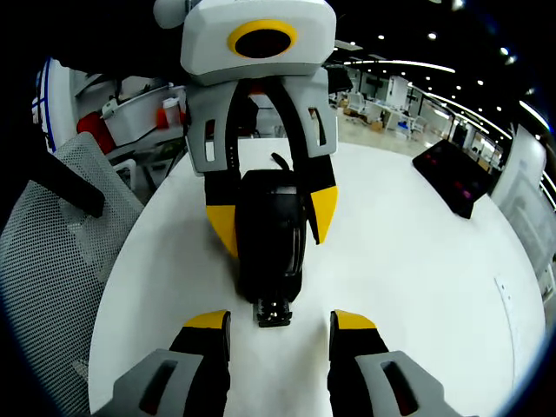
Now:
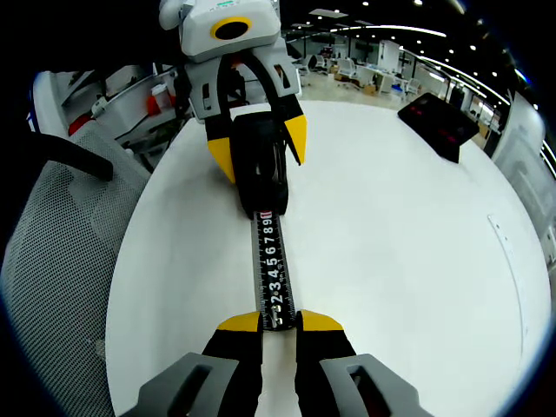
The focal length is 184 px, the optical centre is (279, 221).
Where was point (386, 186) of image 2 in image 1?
[402, 256]
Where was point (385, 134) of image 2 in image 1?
[401, 187]
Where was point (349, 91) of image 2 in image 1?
[356, 126]
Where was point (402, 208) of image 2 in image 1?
[417, 283]
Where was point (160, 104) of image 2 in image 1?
[169, 119]
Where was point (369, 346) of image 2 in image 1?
out of view
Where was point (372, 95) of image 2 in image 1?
[378, 132]
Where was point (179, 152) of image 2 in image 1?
[178, 187]
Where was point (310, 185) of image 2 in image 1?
[324, 256]
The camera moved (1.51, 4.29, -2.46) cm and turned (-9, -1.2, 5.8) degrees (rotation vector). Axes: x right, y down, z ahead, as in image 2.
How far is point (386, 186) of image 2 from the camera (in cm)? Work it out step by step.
In image 1: (402, 256)
Lens distortion: too large to triangulate
Estimated depth ≈ 20.2 cm
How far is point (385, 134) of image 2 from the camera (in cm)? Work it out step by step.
In image 1: (401, 187)
Lens distortion: too large to triangulate
Estimated depth ≈ 29.2 cm
